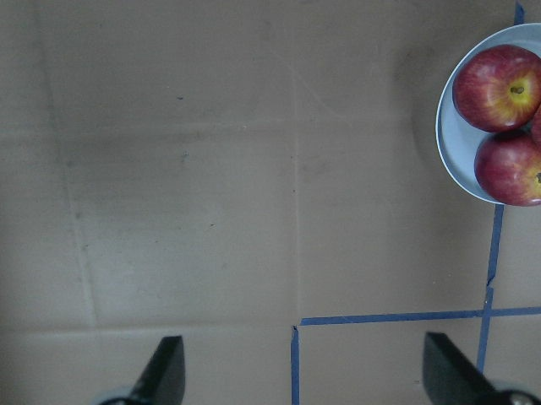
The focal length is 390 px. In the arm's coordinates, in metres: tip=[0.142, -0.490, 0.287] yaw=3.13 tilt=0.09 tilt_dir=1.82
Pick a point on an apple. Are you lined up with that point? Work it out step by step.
Apple: pixel (496, 88)
Spot straight below the gripper: (278, 207)
Error right in the picture ~ 0.193 m
Error up in the picture ~ 0.117 m
Picture right, in the arm's axes = (cos(yaw), sin(yaw)) = (cos(3.13), sin(3.13)) = (-1.000, 0.012)
Picture up, in the arm's axes = (-sin(yaw), cos(yaw)) = (-0.012, -1.000)
Move = error right * picture right + error up * picture up = 0.193 * (-1.000, 0.012) + 0.117 * (-0.012, -1.000) = (-0.194, -0.115) m
Goal = tip + move = (0.142, -0.490) + (-0.194, -0.115) = (-0.052, -0.605) m
Distance to move = sqrt((-0.194)**2 + (-0.115)**2) = 0.226 m
Lined up (within 0.02 m)? 0.226 >= 0.02, so no
